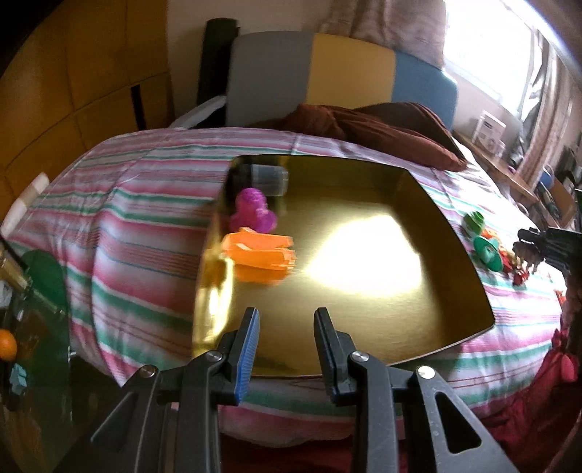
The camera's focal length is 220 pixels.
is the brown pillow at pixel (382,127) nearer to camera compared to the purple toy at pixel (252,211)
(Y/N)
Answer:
N
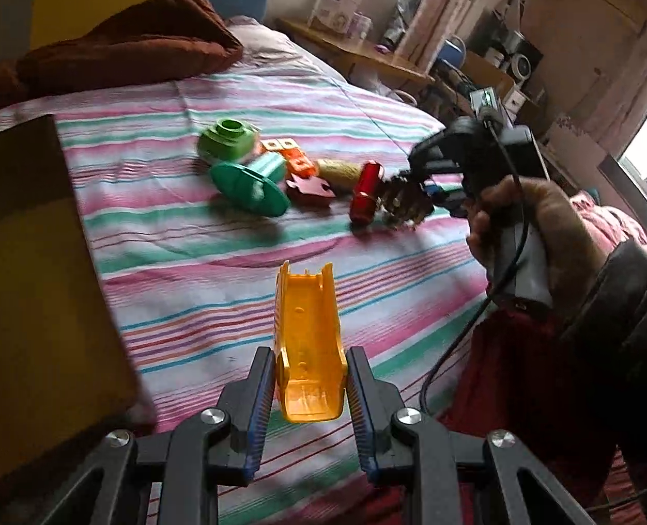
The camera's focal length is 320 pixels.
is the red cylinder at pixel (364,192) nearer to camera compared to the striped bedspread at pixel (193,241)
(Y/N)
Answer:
N
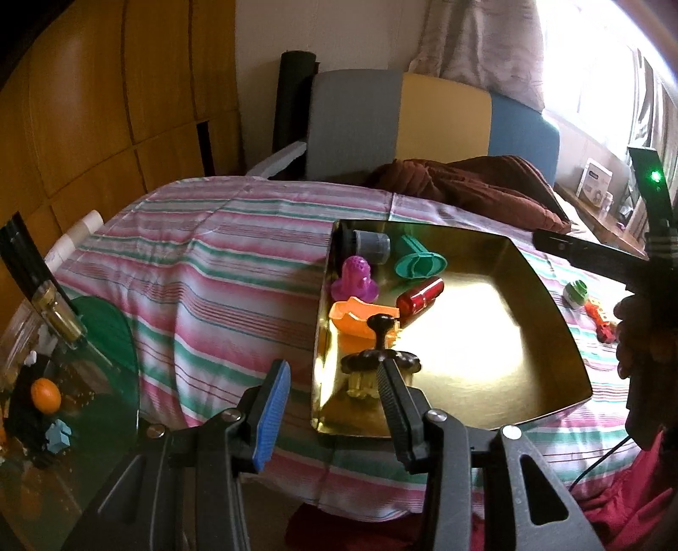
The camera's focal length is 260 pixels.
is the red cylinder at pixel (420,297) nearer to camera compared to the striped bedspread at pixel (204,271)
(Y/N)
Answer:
Y
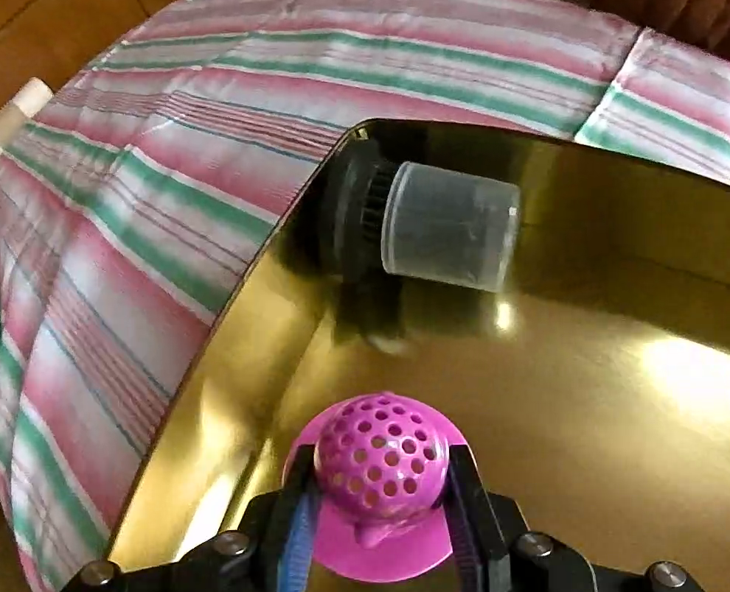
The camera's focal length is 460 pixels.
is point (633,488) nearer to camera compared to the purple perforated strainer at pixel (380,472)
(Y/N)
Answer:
N
